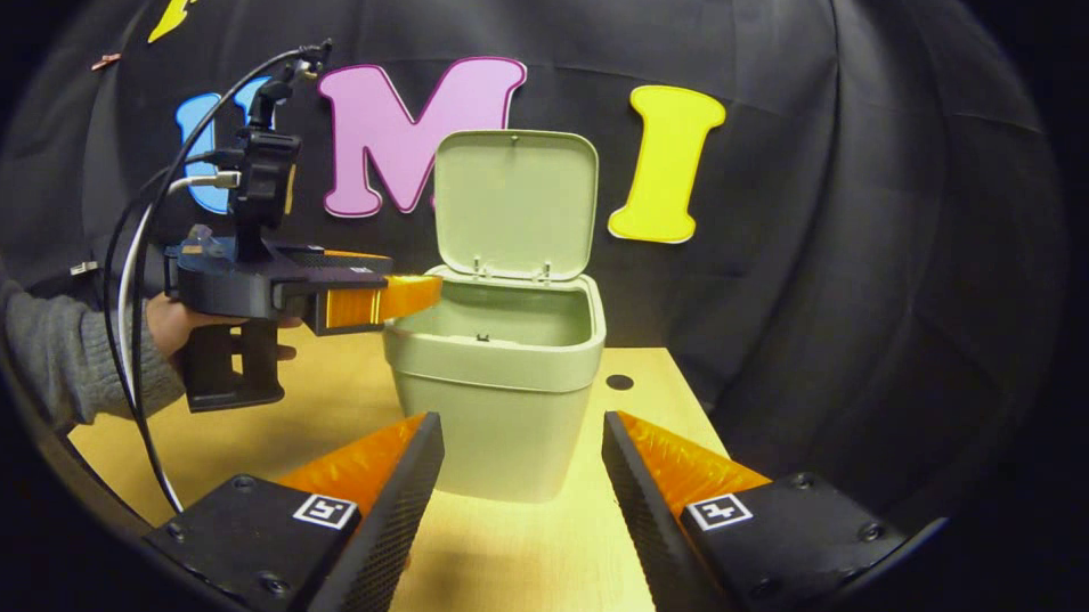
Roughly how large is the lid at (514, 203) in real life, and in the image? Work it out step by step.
Physical span ≈ 19.2 cm
Edges: (436, 199), (595, 208)
Apparent span = √((595 - 436)² + (208 - 199)²) = 159 px
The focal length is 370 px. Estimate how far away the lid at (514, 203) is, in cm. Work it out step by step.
Depth = focal length · physical span / apparent span = 370 · 19.2 / 159 = 44.7 cm
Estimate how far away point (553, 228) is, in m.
0.432
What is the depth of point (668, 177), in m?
0.543
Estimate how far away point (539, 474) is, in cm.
32.6
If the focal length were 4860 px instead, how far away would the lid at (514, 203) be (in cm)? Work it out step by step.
Depth = focal length · physical span / apparent span = 4860 · 19.2 / 159 = 586.9 cm
